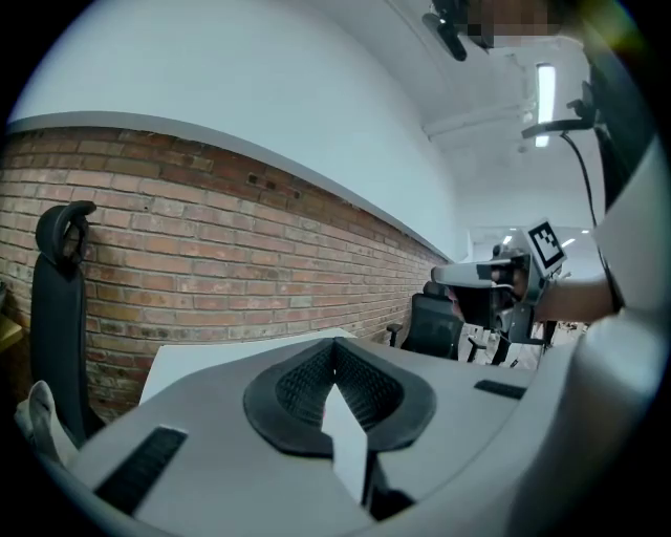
How far away from the viewer does the brick wall near column 209, row 262 sit? Tell me briefly.
=> 0.428 m or so.
Tell me the distance from the viewpoint to the spot at pixel column 297, row 195. Tell me briefly.
=> I'd estimate 0.617 m.
What's the camera's distance to the spot at pixel column 223, row 307? Tell me briefly.
=> Depth: 0.464 m.
Please tell me the depth of the spot at pixel column 329, row 286 as seen from the camera. Tell me briefly.
=> That's 0.766 m.
Determine whether the spot at pixel column 286, row 234 is positioned at a distance of less than 0.26 m from the camera. True or false?
=> False.
distance from camera to the spot at pixel column 384, row 277? Tell me briefly.
=> 1.088 m or so.
How far into the scene is the spot at pixel column 300, row 186, counting from the camera? Tell me briefly.
=> Around 0.620 m.
